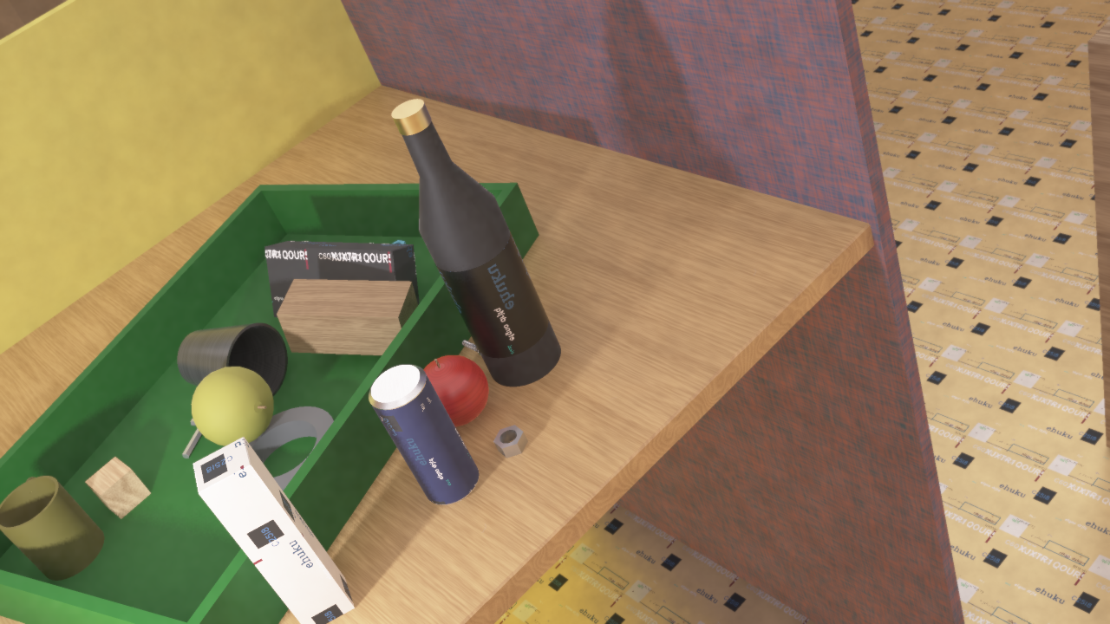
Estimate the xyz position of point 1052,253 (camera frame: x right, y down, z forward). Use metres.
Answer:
(1.026, -0.121, 2.356)

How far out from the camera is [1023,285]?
7.591ft

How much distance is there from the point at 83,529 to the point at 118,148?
0.619m

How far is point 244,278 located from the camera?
145.1cm

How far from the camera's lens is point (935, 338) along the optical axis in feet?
7.491

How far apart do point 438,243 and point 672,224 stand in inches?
12.88

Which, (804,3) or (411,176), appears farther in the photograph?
(411,176)

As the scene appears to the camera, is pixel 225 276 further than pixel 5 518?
Yes

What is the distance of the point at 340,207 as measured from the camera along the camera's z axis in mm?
1420

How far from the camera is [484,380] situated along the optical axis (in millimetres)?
1091

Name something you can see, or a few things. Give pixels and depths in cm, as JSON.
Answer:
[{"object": "mug", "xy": [51, 531], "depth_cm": 109.3}, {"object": "block", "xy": [118, 487], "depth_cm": 115.6}]

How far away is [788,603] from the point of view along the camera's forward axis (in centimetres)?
191.8

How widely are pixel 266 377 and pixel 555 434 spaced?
1.245 ft

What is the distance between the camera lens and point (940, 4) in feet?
10.667

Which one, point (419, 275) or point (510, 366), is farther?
point (419, 275)

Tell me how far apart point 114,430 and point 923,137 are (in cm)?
213.6

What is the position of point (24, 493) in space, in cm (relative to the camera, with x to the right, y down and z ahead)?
(-52.5, 18.0, 113.0)

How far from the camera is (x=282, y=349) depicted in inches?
49.35
